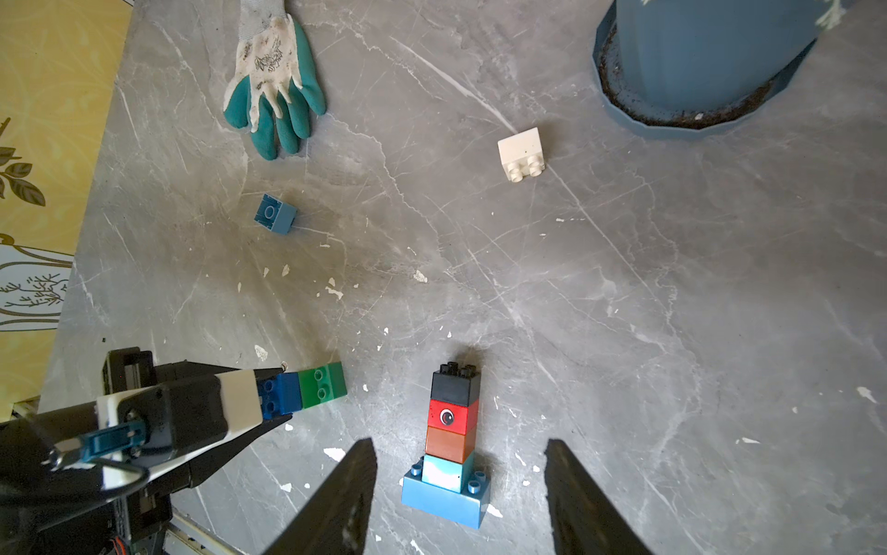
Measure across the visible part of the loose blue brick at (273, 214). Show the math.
Physical size ≈ 4.2 cm
Edges: (258, 207), (292, 223)
Apparent size = √((292 − 258)² + (223 − 207)²) = 38 px
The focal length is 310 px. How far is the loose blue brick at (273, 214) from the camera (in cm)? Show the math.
Depth = focal length × physical size ÷ apparent size = 310 × 4.2 ÷ 38 = 34.3 cm
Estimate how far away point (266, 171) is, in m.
0.38
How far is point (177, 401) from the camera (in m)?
0.12
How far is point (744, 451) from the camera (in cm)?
20.6
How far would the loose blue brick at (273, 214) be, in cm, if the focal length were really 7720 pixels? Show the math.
Depth = focal length × physical size ÷ apparent size = 7720 × 4.2 ÷ 38 = 853.3 cm
